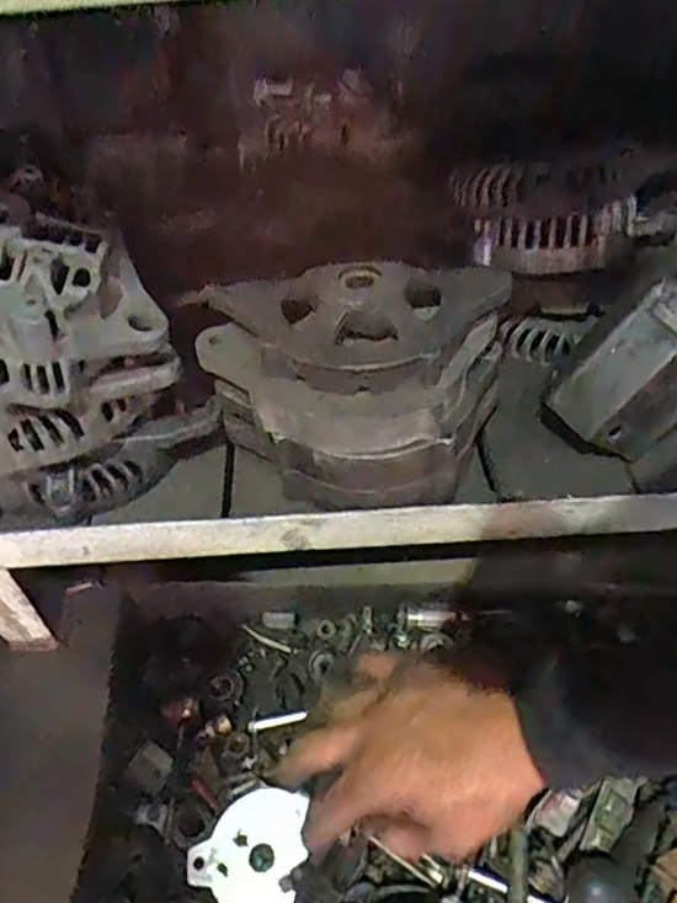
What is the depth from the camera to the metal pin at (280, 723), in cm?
47.4
